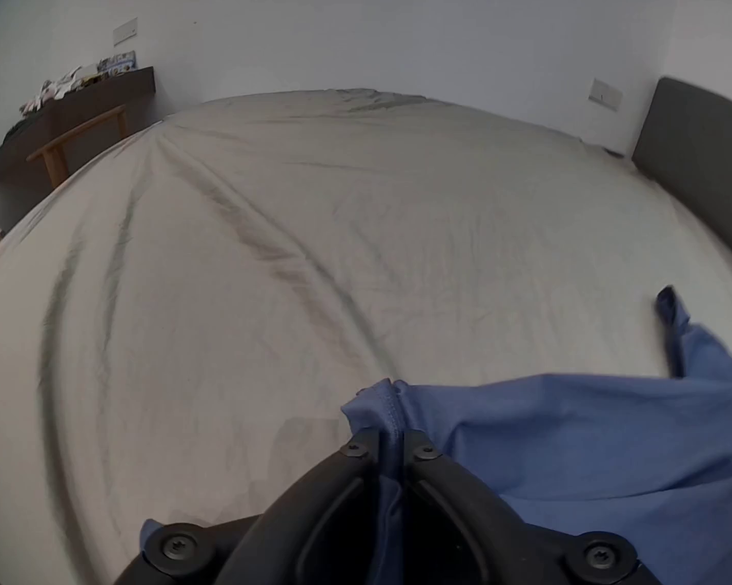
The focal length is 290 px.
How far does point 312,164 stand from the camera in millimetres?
363

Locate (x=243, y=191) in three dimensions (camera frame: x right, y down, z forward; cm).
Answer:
(-13.9, -11.3, 30.1)

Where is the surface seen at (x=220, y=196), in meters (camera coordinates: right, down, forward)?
(-0.164, -0.106, 0.291)

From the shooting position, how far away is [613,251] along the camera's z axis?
0.883ft

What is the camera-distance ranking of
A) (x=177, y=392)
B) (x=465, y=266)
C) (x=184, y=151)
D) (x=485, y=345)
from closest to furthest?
(x=177, y=392)
(x=485, y=345)
(x=465, y=266)
(x=184, y=151)

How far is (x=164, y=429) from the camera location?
12.0 cm

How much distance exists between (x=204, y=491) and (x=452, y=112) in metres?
1.003

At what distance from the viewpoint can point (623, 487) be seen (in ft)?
0.308

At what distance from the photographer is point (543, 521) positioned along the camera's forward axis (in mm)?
91

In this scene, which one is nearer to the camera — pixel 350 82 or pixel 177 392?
pixel 177 392

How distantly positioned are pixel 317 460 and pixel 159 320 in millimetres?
142

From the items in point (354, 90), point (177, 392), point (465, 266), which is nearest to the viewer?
point (177, 392)

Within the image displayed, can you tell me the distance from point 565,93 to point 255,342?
4.590 feet

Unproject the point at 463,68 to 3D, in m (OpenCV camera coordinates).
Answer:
(0.344, -0.866, 0.861)

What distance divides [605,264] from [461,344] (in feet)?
0.748

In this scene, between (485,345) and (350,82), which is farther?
(350,82)

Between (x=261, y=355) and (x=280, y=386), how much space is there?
0.92 inches

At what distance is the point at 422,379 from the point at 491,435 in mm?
48

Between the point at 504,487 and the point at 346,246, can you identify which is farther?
the point at 346,246

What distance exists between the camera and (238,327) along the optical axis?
17.0 centimetres

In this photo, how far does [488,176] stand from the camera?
0.378 meters

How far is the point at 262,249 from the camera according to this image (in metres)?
0.224

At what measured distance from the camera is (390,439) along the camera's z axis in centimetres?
10.2
